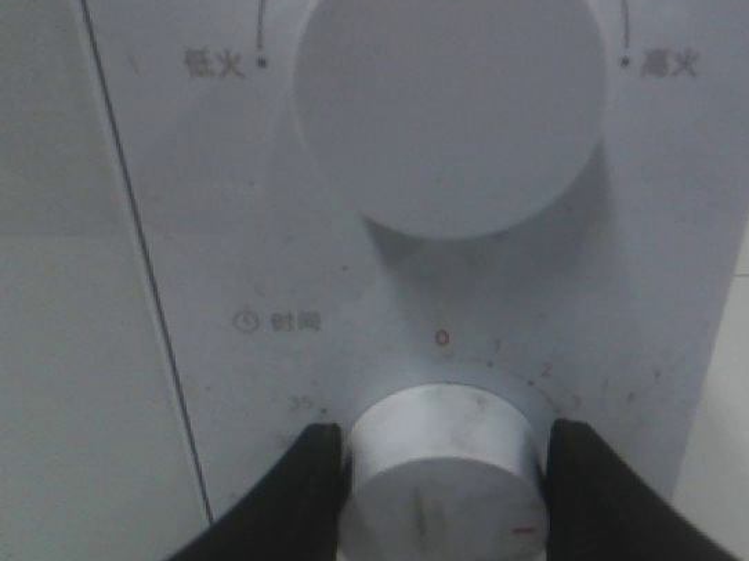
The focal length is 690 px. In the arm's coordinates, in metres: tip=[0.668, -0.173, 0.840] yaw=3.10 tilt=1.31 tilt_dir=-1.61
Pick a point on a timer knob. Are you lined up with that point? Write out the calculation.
Timer knob: pixel (442, 493)
Spot straight below the gripper: (442, 473)
Error right in the picture ≈ 0.000 m
Error up in the picture ≈ -0.007 m
Picture right, in the arm's axes = (cos(yaw), sin(yaw)) = (cos(3.10), sin(3.10)) = (-0.999, 0.042)
Picture up, in the arm's axes = (-sin(yaw), cos(yaw)) = (-0.042, -0.999)
Move = error right × picture right + error up × picture up = 0.000 × (-0.999, 0.042) + (-0.007) × (-0.042, -0.999) = (0.000, 0.007) m
New position = tip + move = (0.668, -0.173) + (0.000, 0.007) = (0.668, -0.166) m
Length of the move = √(0.000² + 0.007²) = 0.007 m
Lined up (within 0.02 m)? 0.007 < 0.02, so yes
